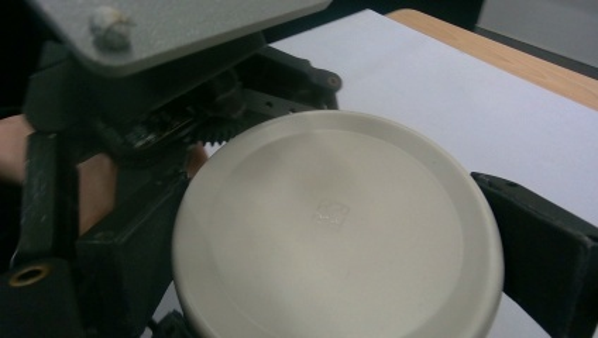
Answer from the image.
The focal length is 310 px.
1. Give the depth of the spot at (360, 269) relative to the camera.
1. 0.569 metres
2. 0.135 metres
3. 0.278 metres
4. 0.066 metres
4
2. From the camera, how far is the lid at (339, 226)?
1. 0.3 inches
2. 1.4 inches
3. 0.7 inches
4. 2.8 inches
4
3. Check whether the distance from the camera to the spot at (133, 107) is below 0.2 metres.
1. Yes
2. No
1
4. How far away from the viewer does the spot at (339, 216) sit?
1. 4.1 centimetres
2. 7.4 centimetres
2
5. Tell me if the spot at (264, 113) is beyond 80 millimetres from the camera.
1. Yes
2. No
1
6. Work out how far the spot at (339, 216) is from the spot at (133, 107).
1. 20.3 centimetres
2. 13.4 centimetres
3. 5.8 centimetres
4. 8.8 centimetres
3
